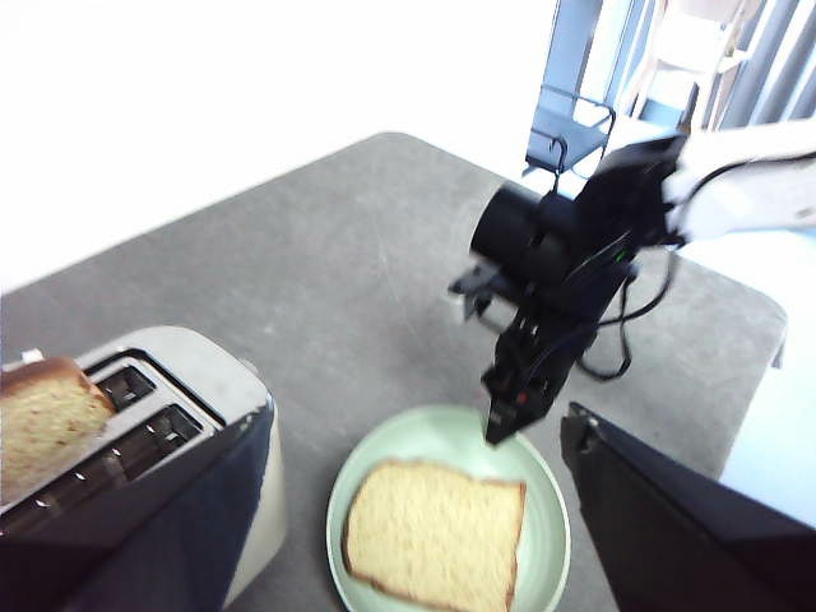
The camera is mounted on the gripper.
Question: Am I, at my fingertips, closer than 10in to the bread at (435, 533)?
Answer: no

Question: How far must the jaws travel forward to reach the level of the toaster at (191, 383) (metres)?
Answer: Looks like 0.260m.

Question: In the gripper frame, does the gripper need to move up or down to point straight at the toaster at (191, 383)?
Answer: Go down.

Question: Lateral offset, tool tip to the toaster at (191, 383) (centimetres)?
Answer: 16.4cm left or so.

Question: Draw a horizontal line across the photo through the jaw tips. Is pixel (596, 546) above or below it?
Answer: Pixel (596, 546) appears below the jaw tips in the photo.

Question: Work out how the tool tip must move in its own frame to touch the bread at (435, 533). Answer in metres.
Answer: Move the gripper 0.016m right, 0.293m down and 0.292m forward.

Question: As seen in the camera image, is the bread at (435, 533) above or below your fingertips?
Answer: The bread at (435, 533) appears below the fingertips in the camera image.

